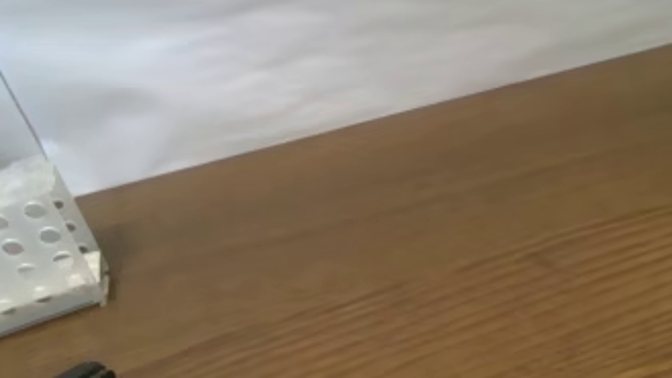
depth at the spot at (333, 278): 44.1 centimetres.
sensor-to-spot at (581, 95) distance: 59.0 centimetres.
the spot at (270, 366) / the spot at (581, 95) distance: 38.0 centimetres.
range to the spot at (395, 113): 64.9 centimetres.
